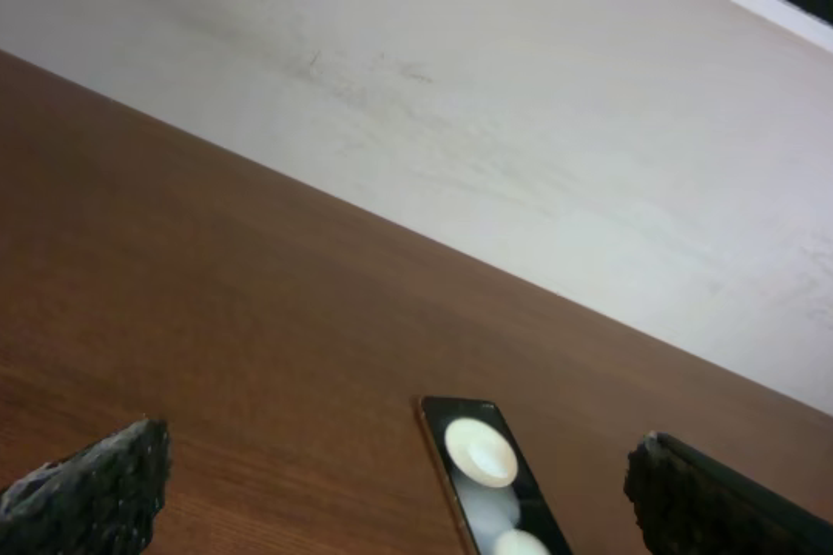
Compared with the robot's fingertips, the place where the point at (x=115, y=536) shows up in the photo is lower.
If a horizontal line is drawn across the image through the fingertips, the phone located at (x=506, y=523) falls below it.
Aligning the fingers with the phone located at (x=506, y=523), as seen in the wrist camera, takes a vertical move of 19.8 centimeters down.
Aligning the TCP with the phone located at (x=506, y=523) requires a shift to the right.
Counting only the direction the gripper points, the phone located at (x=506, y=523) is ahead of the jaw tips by 13.9 centimeters.
